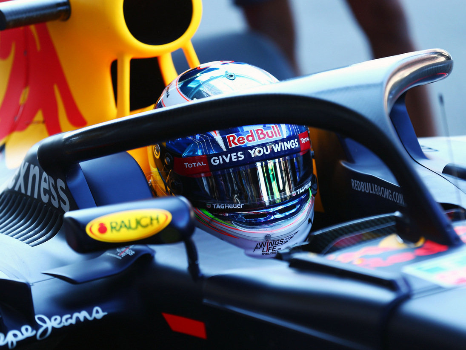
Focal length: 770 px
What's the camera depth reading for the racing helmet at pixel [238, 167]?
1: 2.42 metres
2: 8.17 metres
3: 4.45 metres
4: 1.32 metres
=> 4
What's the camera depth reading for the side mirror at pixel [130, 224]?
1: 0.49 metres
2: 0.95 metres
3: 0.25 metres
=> 2
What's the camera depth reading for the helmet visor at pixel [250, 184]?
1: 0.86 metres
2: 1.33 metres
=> 2
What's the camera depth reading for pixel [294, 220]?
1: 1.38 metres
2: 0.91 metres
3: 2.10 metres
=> 1
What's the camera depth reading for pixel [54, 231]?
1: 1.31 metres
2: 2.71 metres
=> 1
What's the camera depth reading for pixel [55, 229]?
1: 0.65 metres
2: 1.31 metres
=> 2
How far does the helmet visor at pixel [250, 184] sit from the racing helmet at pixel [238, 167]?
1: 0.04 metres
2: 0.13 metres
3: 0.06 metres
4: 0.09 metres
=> 1
